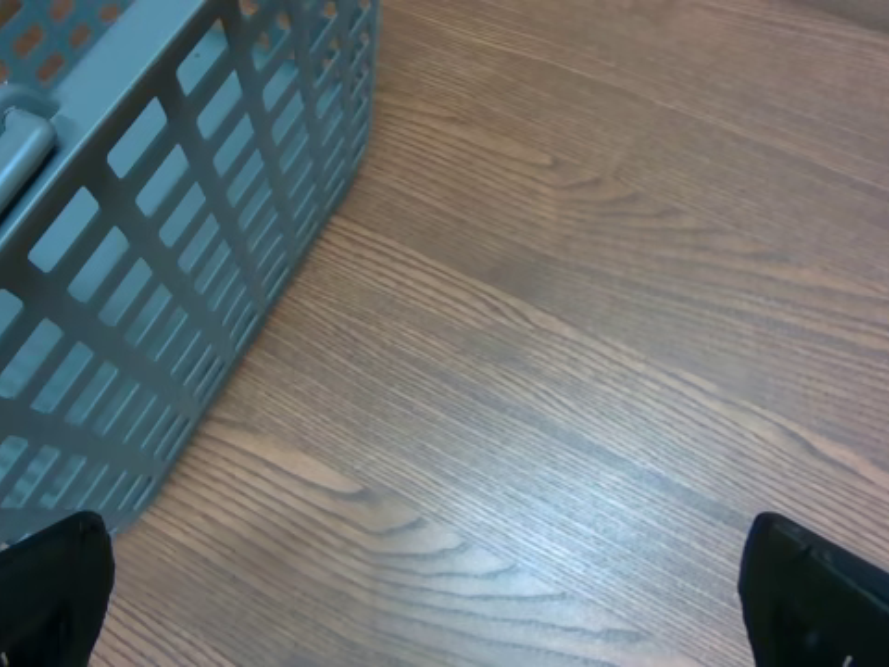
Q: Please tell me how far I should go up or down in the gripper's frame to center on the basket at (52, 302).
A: up: 0.2 cm
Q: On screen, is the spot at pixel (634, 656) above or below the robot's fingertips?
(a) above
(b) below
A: b
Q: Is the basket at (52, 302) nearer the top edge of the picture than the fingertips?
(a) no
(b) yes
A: b
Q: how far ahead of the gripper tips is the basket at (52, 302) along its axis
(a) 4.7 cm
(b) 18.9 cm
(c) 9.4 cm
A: c
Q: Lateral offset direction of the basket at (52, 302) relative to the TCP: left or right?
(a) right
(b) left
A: b
